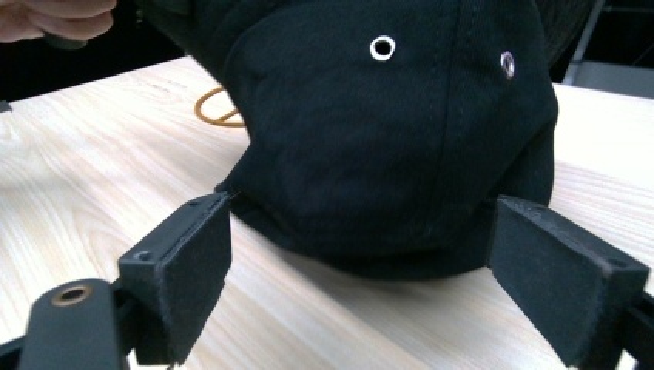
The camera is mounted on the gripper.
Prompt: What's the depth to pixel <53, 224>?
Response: It's roughly 266 millimeters from the lens.

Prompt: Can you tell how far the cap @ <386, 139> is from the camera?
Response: 121 millimeters or so.

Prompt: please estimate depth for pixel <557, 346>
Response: Looks like 72 millimeters.

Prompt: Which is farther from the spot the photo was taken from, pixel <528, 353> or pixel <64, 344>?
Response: That's pixel <528, 353>.

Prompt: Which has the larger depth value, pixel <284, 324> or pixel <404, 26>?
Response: Farther: pixel <284, 324>

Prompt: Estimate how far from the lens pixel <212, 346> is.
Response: 178 millimeters or so.

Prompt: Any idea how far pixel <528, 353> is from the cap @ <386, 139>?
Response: I get 135 millimeters.

